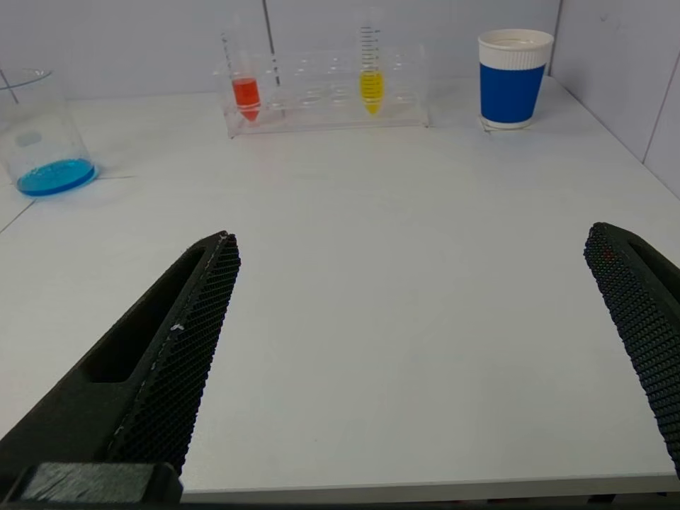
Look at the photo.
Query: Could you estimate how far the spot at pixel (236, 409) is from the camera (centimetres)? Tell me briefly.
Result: 25.8 cm or so.
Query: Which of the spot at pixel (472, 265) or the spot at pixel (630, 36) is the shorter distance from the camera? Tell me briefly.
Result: The spot at pixel (472, 265).
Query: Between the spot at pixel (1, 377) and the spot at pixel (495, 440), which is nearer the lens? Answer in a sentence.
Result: The spot at pixel (495, 440) sits closer.
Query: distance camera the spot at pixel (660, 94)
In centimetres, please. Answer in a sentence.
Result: It's 39.8 cm away.
